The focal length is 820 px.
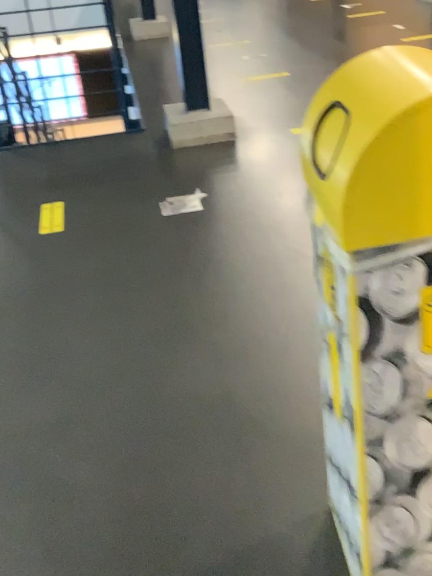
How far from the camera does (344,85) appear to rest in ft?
4.93

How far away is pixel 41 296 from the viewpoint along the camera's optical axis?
3187 millimetres

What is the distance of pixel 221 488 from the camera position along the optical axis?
6.85 feet

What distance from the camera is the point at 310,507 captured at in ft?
6.48

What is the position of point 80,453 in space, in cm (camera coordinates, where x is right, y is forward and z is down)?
(-37, 228, 45)

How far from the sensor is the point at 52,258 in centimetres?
351

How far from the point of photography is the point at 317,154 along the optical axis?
56.9 inches

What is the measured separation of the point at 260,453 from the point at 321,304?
701 millimetres

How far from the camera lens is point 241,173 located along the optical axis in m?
4.21

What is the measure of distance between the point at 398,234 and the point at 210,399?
1283 mm

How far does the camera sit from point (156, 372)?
262 cm

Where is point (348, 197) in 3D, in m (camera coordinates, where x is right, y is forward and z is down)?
(0.23, 1.39, -0.16)

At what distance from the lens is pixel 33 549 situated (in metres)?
1.97

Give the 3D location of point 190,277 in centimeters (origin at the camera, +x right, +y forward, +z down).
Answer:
(-10, 320, -4)
